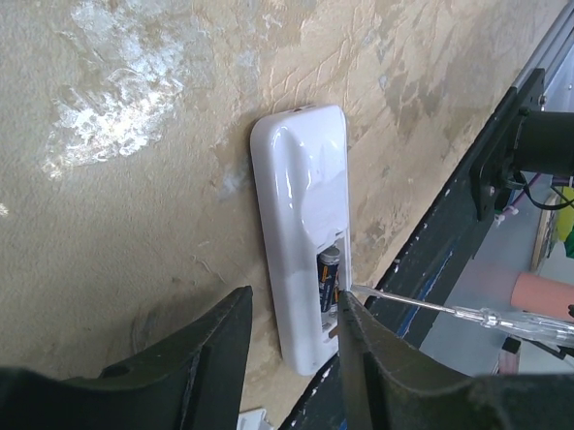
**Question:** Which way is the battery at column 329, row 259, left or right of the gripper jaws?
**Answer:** Easy: right.

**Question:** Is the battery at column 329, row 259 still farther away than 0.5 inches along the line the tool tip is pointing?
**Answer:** Yes.

